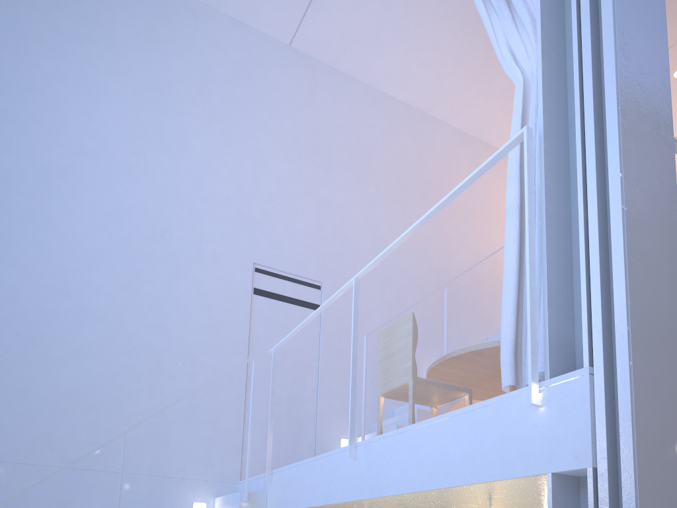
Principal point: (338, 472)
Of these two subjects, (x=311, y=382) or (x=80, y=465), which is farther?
(x=311, y=382)

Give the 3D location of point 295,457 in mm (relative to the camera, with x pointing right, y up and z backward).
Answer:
(-206, 75, -2630)

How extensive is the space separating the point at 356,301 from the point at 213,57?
78.4 inches

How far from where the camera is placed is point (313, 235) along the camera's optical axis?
2.81 m

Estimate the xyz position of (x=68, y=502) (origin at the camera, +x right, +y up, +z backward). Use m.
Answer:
(-1.06, -0.12, -2.14)

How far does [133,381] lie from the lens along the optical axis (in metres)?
2.31

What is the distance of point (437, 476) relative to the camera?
120cm

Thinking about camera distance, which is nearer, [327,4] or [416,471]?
[416,471]

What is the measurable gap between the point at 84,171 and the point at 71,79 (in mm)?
412

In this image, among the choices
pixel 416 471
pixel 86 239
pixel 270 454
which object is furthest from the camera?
pixel 86 239

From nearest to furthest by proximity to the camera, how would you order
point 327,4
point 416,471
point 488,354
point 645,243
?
point 645,243
point 416,471
point 488,354
point 327,4

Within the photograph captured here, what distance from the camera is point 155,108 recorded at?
8.19ft

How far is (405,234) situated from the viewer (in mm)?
1364

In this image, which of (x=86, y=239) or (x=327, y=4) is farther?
(x=327, y=4)

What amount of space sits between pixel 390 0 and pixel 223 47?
84cm

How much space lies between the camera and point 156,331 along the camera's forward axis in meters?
2.38

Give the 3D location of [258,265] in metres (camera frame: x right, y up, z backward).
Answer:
(-0.39, 1.01, -2.65)

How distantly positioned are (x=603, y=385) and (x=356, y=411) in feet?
6.56

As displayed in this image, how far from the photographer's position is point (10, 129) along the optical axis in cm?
220

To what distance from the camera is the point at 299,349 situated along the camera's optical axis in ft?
8.88

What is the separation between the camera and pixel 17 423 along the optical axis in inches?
82.3

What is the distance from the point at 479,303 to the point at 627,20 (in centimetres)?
244

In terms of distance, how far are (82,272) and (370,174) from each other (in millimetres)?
1679
